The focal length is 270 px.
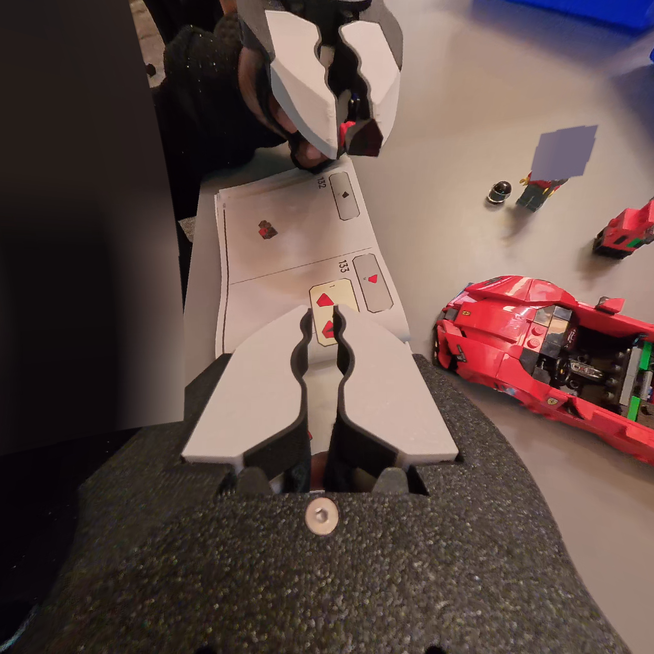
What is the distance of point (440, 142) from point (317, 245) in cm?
14.6

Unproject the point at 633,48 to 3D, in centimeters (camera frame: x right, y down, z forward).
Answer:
(26.9, -24.5, 24.1)

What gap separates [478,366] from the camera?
148 millimetres

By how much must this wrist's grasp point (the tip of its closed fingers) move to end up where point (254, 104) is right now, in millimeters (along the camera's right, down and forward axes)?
(-54, -161, 65)

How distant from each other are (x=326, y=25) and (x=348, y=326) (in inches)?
7.50

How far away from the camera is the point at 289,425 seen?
0.070 meters

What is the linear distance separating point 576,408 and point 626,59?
0.325 metres

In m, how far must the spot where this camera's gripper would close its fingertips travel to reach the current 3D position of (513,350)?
0.105

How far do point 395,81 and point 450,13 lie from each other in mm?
295

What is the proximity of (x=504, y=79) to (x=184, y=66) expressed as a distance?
0.282 m

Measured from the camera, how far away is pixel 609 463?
0.470 ft

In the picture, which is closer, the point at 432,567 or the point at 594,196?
the point at 432,567

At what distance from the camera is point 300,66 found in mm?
135

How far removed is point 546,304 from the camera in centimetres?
15.4

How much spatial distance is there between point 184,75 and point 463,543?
320 millimetres

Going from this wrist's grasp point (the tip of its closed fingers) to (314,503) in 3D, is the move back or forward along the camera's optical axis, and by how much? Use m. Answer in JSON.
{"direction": "back", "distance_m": 0.092}

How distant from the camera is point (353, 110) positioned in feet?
0.493

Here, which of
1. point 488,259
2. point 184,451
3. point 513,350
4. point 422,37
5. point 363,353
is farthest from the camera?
point 422,37

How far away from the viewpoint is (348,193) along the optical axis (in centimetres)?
23.9

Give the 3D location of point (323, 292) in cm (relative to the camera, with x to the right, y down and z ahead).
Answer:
(-0.3, -2.5, 20.4)

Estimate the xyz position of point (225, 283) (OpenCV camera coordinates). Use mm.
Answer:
(-84, -36, 226)

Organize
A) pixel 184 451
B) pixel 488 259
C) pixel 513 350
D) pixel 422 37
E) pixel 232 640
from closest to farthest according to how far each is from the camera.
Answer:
1. pixel 232 640
2. pixel 184 451
3. pixel 513 350
4. pixel 488 259
5. pixel 422 37

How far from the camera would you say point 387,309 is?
18.7 cm

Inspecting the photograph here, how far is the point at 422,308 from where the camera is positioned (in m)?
0.192

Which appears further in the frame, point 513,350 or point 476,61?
point 476,61

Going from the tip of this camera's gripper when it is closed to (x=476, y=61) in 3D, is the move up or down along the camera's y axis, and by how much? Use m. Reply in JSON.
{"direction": "up", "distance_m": 0.254}

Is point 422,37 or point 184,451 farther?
point 422,37
